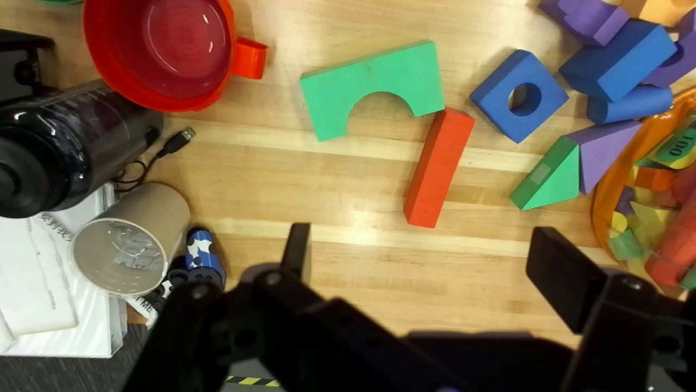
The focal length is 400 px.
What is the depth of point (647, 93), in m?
0.452
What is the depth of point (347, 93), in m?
0.439
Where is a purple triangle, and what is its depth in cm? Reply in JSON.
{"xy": [604, 152], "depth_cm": 48.8}
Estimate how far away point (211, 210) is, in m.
0.529
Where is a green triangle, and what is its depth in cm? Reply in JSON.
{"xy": [552, 177], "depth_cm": 49.7}
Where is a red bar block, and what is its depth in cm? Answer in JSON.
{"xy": [439, 169], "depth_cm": 48.2}
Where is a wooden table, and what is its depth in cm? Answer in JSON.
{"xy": [244, 173], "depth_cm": 51.1}
